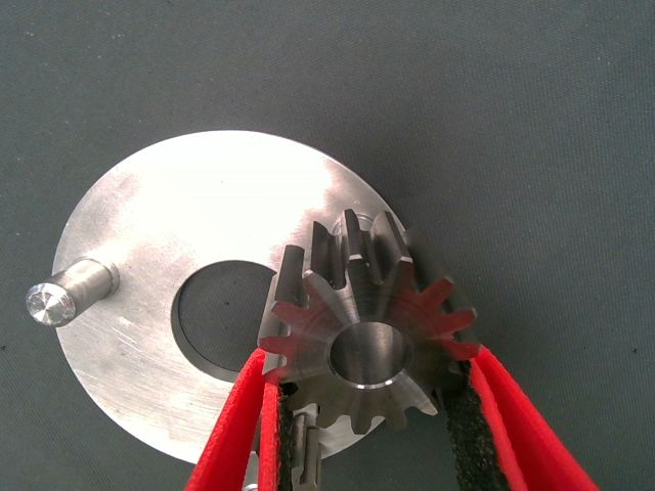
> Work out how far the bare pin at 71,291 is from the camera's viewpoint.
4.6 in.
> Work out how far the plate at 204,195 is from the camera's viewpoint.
5.2 in.
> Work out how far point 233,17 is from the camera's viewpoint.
4.9 in.
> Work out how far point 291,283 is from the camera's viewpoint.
3.0 in.
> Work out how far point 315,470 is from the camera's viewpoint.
5.8 in.
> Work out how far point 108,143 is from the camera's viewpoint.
5.3 in.
